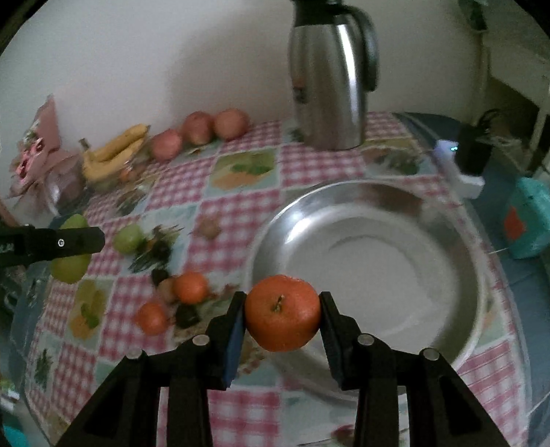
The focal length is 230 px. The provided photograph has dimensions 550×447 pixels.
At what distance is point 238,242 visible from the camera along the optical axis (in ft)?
0.865

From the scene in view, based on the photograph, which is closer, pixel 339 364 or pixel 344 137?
pixel 339 364

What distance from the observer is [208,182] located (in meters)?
0.352

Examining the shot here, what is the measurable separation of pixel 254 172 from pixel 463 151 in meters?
0.317

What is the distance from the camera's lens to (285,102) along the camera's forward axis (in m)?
0.450

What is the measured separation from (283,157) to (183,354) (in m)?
0.334

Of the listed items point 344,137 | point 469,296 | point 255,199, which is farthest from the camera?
point 344,137

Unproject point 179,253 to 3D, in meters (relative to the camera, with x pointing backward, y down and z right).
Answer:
(-0.272, 0.037, -0.124)

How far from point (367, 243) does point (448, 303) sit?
11.0 centimetres

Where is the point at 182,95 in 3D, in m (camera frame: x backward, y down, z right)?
(-0.425, -0.297, -0.212)

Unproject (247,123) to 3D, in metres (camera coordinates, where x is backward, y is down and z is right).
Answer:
(-0.439, -0.210, -0.059)

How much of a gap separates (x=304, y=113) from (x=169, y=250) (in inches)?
11.33

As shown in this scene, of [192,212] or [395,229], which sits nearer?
[395,229]

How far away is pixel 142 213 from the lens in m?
0.348

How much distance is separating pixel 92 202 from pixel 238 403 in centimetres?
57.6

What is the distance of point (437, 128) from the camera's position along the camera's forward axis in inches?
14.48

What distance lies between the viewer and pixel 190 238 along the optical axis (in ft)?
0.935

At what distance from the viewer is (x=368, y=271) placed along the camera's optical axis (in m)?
0.207

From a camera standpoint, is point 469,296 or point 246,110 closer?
point 469,296

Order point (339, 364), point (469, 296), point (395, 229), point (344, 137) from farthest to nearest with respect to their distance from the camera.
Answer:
point (344, 137), point (395, 229), point (469, 296), point (339, 364)

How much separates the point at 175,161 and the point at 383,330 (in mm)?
480

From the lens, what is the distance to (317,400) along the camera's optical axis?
13.8 cm

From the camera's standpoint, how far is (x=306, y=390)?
0.147 meters
